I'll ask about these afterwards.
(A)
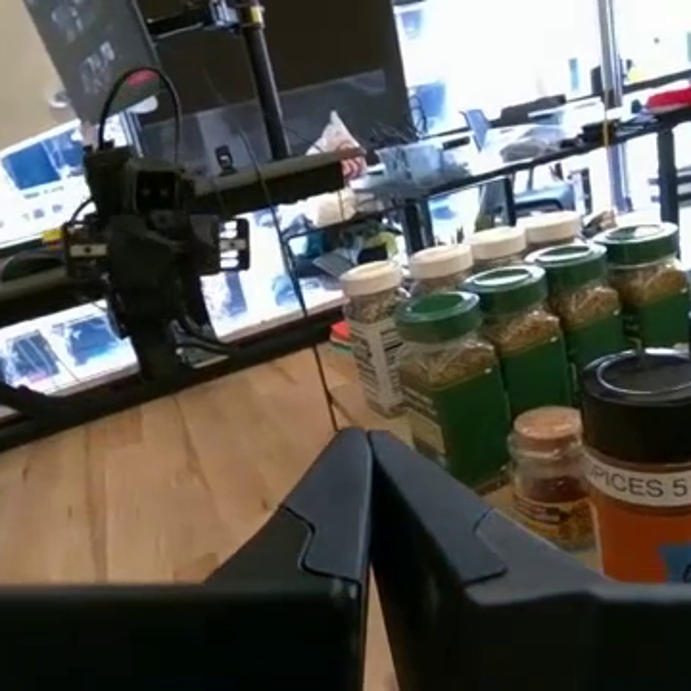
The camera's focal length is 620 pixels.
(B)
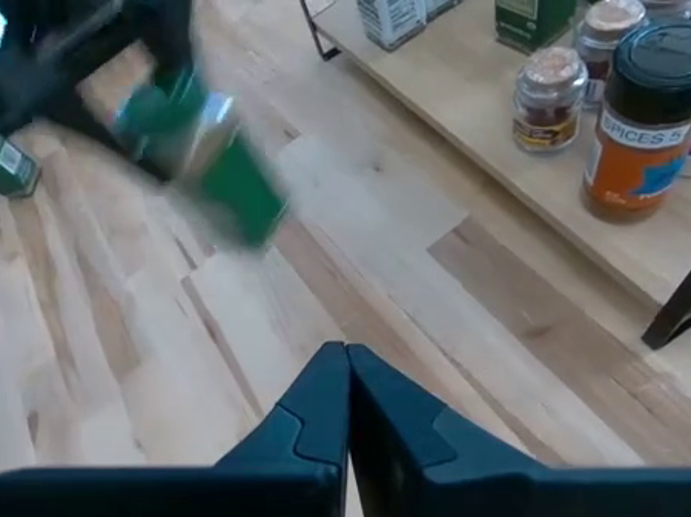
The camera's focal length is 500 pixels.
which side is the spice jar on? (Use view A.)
right
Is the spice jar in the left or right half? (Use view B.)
right
